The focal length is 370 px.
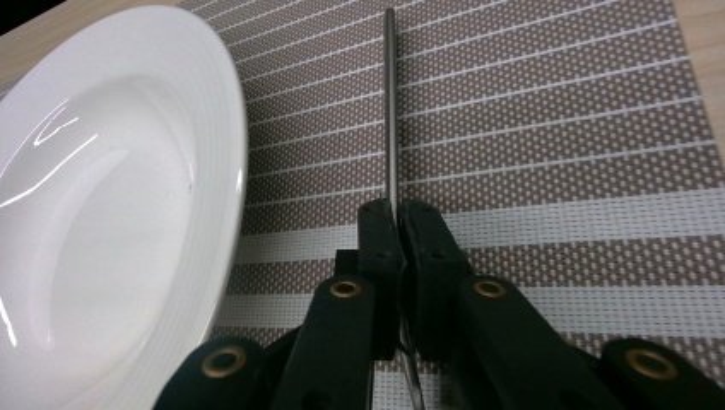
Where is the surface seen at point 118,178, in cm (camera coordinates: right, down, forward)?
(-11.8, -1.3, 18.0)

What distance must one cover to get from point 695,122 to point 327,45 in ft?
0.42

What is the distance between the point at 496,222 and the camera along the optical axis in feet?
0.35

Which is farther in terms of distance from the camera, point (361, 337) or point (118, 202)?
point (118, 202)

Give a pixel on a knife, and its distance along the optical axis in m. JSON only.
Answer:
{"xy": [390, 103], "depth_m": 0.129}

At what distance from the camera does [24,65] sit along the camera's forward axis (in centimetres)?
30.0

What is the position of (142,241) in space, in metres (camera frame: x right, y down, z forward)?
(-0.094, 0.015, 0.158)

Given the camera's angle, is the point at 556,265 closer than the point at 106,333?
Yes

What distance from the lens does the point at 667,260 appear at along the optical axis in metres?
0.09

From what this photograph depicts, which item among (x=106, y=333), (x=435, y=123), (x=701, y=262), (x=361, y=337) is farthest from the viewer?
(x=106, y=333)

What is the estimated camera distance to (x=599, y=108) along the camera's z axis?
10.5 cm

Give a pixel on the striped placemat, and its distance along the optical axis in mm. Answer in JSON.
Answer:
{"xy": [556, 128], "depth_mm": 108}

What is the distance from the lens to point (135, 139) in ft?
0.59

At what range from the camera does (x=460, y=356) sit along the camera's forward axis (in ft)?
0.25

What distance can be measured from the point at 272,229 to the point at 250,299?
27mm

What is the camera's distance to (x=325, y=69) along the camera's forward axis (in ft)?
0.51

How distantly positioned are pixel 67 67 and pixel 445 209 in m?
0.20

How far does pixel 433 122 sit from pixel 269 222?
71mm

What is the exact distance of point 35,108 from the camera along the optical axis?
0.624 ft
